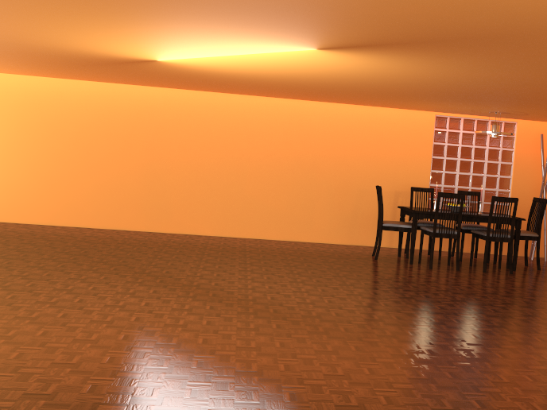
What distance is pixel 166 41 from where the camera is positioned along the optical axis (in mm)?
4607

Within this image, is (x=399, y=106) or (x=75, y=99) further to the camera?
(x=75, y=99)

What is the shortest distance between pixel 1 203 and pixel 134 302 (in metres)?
4.53

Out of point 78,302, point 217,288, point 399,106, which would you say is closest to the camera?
point 78,302

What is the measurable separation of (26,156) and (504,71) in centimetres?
596

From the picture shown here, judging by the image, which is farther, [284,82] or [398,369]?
[284,82]

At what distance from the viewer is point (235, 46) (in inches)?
179

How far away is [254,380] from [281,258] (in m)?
3.96

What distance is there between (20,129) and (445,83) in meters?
5.29

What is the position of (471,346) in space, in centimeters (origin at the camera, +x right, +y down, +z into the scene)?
(117, 84, 411)

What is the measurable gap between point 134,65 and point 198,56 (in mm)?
1177

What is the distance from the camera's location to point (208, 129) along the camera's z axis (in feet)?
28.3

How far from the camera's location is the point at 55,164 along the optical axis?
28.1 feet

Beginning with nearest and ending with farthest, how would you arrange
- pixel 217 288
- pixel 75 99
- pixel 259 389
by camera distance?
pixel 259 389
pixel 217 288
pixel 75 99

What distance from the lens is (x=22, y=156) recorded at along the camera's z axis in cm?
855

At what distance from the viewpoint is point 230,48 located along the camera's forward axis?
184 inches

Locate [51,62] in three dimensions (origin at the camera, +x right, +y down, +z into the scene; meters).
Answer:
(-1.99, -1.29, 6.47)

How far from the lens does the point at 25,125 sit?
8.52 m

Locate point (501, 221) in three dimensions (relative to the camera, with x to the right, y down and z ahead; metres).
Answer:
(2.38, 0.17, 7.22)

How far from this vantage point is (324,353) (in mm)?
3783

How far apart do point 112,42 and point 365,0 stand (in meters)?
2.44

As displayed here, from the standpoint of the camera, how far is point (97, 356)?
3.49m

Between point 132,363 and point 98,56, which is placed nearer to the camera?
point 132,363
